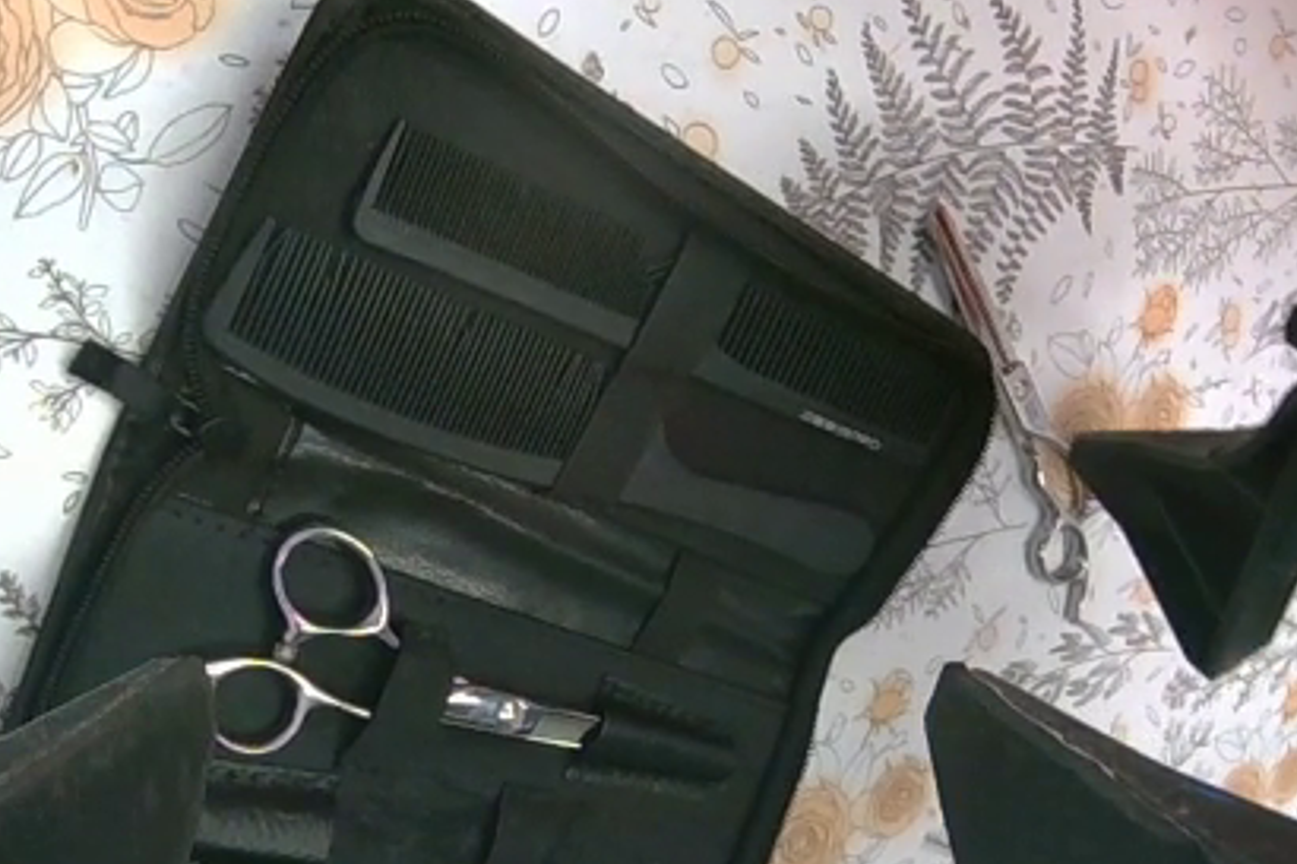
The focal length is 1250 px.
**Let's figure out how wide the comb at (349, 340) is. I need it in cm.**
3 cm

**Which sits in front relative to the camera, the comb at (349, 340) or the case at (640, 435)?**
the comb

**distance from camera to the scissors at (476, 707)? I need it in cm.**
31 cm

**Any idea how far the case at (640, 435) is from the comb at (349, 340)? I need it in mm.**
81 mm

